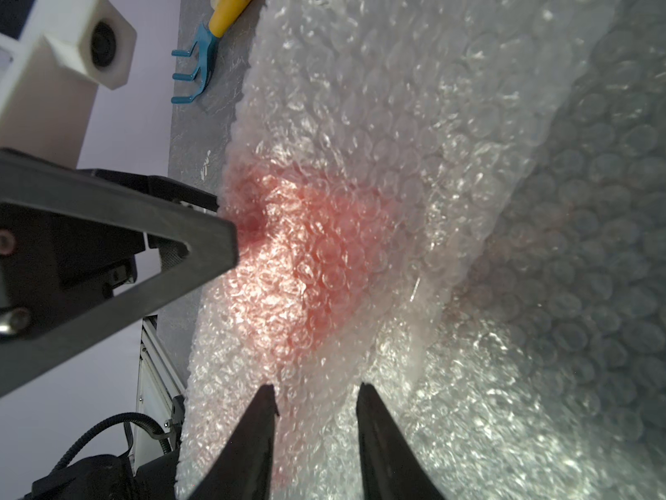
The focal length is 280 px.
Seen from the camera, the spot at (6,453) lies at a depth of 0.443 m.
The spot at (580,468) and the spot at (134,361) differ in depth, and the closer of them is the spot at (580,468).
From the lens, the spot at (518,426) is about 0.123 m away.
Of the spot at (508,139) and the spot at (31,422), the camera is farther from the spot at (31,422).
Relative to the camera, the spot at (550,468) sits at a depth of 0.116 m.
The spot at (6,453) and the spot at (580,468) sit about 0.766 m from each other.
